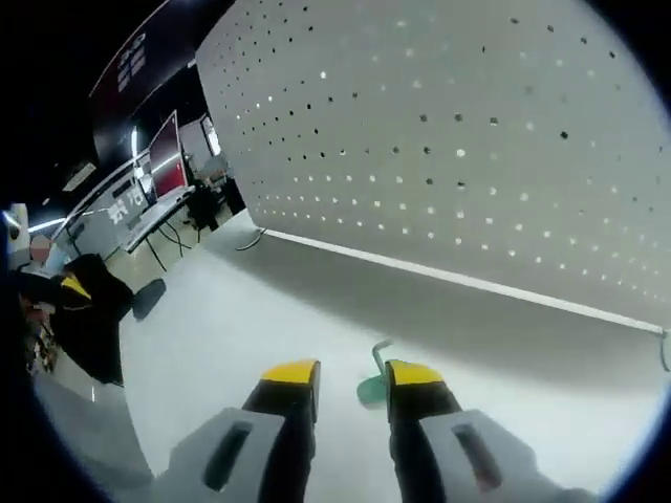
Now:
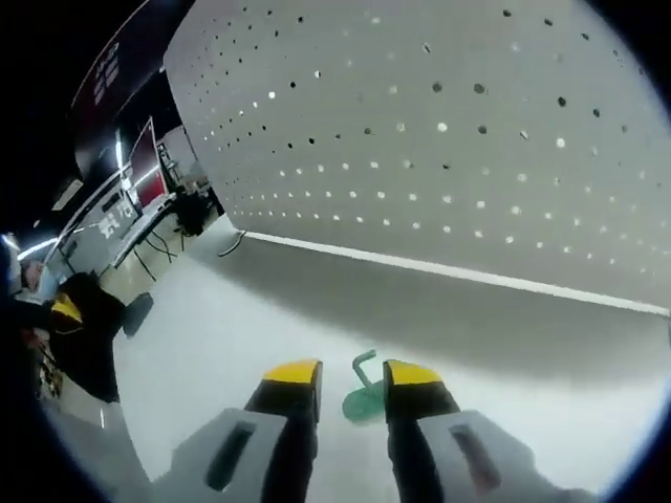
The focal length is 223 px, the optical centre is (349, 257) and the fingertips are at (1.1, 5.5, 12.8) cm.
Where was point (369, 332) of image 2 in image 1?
[381, 327]
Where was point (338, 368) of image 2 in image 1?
[349, 359]
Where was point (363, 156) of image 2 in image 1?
[386, 170]
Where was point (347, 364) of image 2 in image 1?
[361, 354]
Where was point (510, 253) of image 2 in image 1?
[511, 265]
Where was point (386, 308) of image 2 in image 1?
[397, 307]
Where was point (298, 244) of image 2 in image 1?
[317, 245]
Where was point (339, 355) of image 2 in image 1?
[353, 346]
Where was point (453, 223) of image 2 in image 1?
[463, 236]
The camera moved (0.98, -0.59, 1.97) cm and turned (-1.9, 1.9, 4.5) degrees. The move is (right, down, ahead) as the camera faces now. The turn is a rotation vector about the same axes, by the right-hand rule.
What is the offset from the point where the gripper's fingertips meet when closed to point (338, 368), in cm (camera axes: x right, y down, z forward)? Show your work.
In image 1: (349, 359)
Lens distortion: too large to triangulate
Depth ≈ 15.1 cm
Right of the camera ≈ -0.8 cm
Down from the camera ≈ 8.3 cm
From the fingertips = (right, down, depth) - fingertips = (-0.8, 8.3, 15.1) - (1.1, 5.5, 12.8) = (-1.9, 2.8, 2.3) cm
Would closing now pinch that exact spot? no
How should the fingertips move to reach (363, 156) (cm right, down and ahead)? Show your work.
In image 1: (386, 170)
Lens distortion: too large to triangulate
Depth ≈ 15.0 cm
Right of the camera ≈ 1.0 cm
Down from the camera ≈ -7.3 cm
From the fingertips = (right, down, depth) - fingertips = (1.0, -7.3, 15.0) - (1.1, 5.5, 12.8) = (-0.1, -12.8, 2.2) cm
Would closing now pinch that exact spot? no
